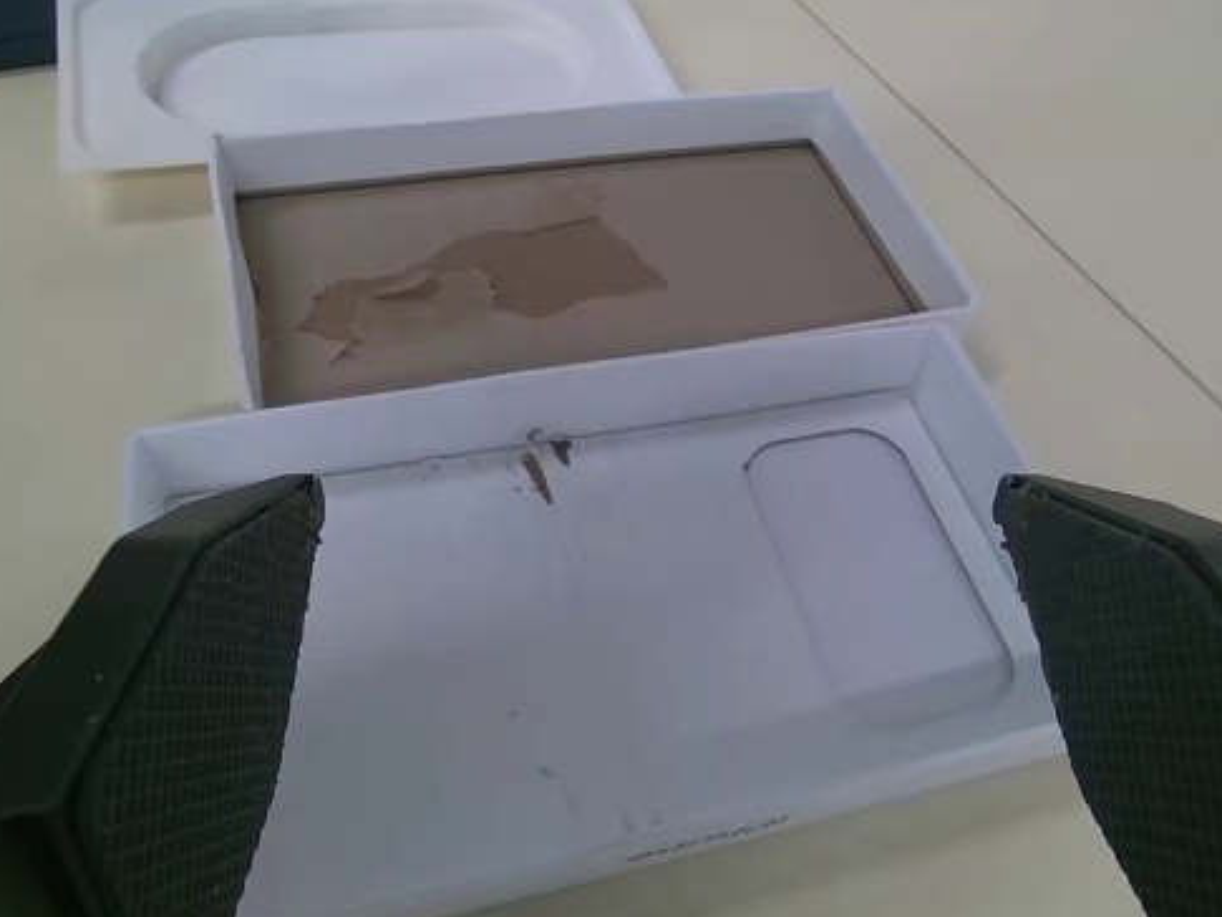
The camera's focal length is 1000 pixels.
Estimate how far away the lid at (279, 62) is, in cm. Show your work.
Real size ≈ 17.3 cm
Opposite edges: (61, 75), (650, 41)
Size in the image = √((650 - 61)² + (75 - 41)²) = 590 px
Depth = focal length × real size / size in the image = 1000 × 17.3 / 590 = 29.3 cm
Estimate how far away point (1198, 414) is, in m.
0.245
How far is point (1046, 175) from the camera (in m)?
0.295
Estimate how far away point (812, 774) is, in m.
0.177
